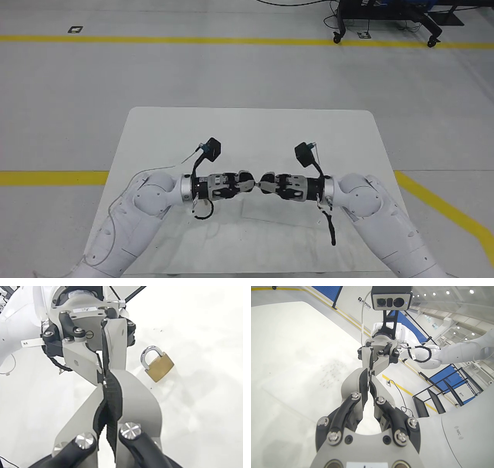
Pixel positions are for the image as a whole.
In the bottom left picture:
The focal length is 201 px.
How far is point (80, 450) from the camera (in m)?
0.082
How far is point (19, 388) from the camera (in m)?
2.955
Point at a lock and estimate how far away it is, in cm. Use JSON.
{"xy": [159, 366], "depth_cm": 33.1}
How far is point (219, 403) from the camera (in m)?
0.248
